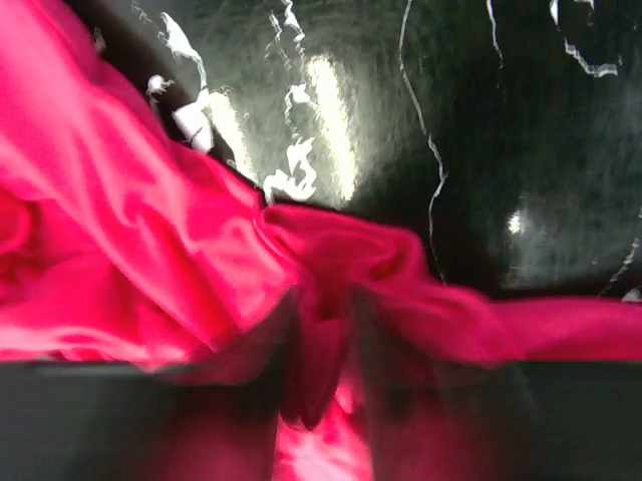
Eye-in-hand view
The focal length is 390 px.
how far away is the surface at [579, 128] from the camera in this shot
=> 10.1 cm
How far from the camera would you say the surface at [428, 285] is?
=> 13.4 cm
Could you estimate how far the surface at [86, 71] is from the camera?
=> 12.9 cm
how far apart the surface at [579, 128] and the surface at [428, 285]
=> 6.3 cm
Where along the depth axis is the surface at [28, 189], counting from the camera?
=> 16.1 cm
